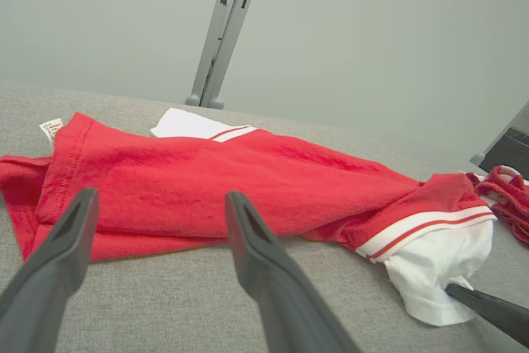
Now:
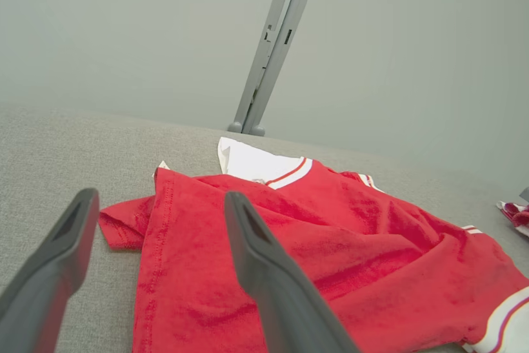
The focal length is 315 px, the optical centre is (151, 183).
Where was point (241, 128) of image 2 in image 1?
[199, 101]
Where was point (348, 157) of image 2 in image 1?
[308, 128]
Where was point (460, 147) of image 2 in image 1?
[413, 117]
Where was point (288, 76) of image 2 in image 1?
[246, 44]
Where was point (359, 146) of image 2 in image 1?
[317, 118]
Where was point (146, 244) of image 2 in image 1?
hidden
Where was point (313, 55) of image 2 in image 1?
[271, 21]
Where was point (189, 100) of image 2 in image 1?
[141, 71]
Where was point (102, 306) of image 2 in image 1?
hidden
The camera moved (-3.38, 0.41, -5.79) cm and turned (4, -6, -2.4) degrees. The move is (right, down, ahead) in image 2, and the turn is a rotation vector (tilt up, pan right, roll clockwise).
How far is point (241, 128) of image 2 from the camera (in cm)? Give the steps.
Match in image 1: (199, 101)
Lens distortion: small
Corrected for the turn = (199, 101) rotated by (-4, 6, 2.4) degrees = (235, 125)
Parallax in x = 235 - 241 = -6 px, too small to triangulate
Depth by eye ≈ 92.0 cm
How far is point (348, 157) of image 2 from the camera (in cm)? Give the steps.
Match in image 1: (308, 128)
Lens distortion: small
Corrected for the turn = (308, 128) rotated by (-4, 6, 2.4) degrees = (352, 155)
Parallax in x = 352 - 348 = 4 px, too small to triangulate
Depth by eye ≈ 51.9 cm
